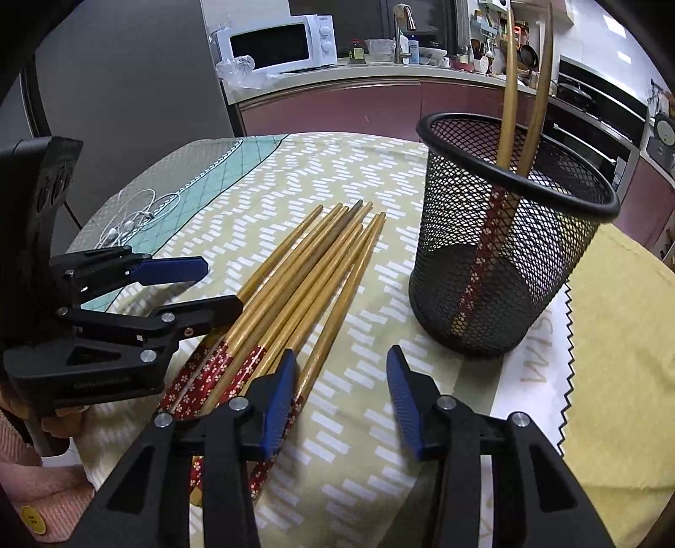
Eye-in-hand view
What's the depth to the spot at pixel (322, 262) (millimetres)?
About 168 mm.

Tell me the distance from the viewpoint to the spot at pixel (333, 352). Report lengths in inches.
It's 5.3 in away.

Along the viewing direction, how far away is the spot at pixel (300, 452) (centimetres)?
About 10.3 cm from the camera.

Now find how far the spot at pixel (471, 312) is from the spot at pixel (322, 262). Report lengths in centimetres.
Just about 9.8 cm.

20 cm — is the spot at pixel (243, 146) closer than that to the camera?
No.

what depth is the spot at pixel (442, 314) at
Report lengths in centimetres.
12.1 cm, roughly.

